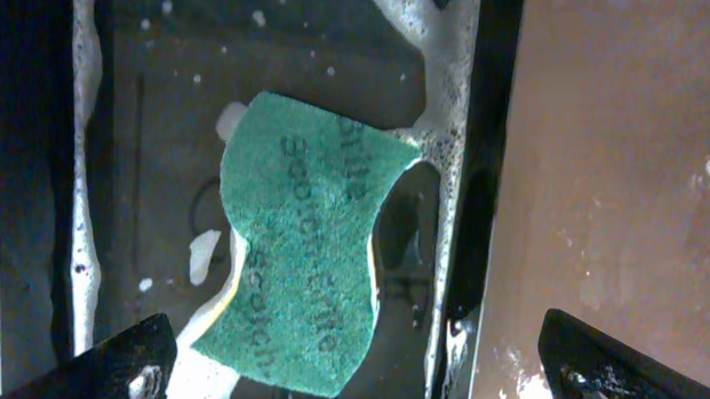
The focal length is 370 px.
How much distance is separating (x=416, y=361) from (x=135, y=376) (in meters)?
0.137

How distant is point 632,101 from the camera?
182 mm

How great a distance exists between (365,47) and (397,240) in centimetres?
8.9

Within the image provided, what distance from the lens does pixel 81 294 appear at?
0.170m

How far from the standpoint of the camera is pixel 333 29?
16.4 centimetres

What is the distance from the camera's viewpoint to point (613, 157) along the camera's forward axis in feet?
0.605

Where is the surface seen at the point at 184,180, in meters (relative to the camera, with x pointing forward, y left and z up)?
(0.168, 0.077, 0.009)

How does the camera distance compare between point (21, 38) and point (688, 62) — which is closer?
point (21, 38)

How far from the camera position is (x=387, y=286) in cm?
17.8

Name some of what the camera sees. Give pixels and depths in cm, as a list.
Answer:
- sponge (308, 258): 15.2 cm

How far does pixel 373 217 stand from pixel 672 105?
0.166 m

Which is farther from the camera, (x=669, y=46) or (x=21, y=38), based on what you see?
(x=669, y=46)

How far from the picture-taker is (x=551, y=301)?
0.191 meters

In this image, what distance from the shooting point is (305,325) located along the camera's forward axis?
154 mm

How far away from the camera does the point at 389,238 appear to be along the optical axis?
0.572 ft

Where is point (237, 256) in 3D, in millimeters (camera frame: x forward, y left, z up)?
(151, 48, -23)

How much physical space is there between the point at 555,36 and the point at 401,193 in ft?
0.352
